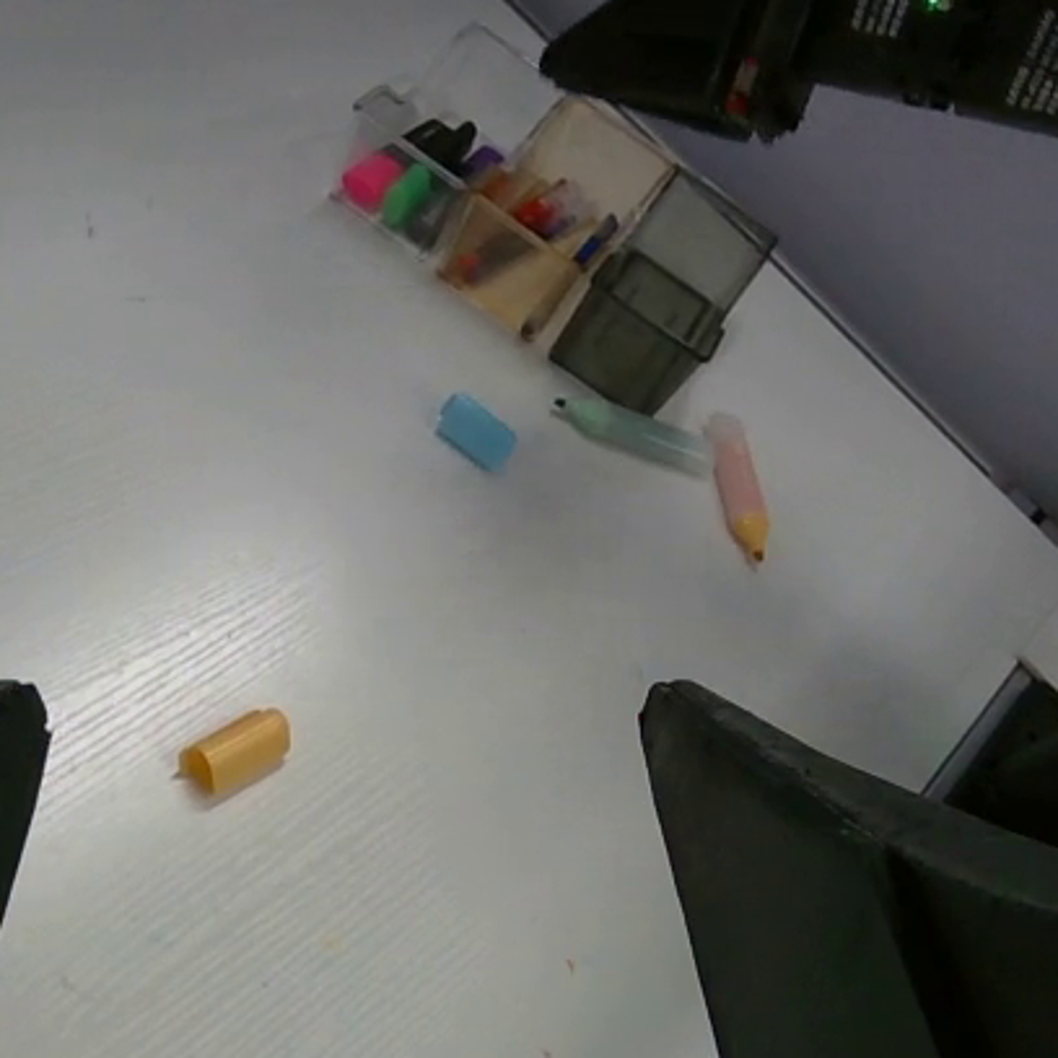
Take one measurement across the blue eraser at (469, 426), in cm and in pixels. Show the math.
Physical size ≈ 4.3 cm
Edges: (444, 408), (509, 456)
Size in pixels = √((509 - 444)² + (456 - 408)²) = 81 px
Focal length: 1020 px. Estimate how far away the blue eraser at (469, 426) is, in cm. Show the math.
Distance = focal length × physical size / size in pixels = 1020 × 4.3 / 81 = 54.1 cm
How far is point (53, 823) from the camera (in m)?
0.380
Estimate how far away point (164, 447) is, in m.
0.483
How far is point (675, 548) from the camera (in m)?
0.564
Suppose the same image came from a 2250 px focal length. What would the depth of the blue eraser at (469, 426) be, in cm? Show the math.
Distance = focal length × physical size / size in pixels = 2250 × 4.3 / 81 = 119.4 cm
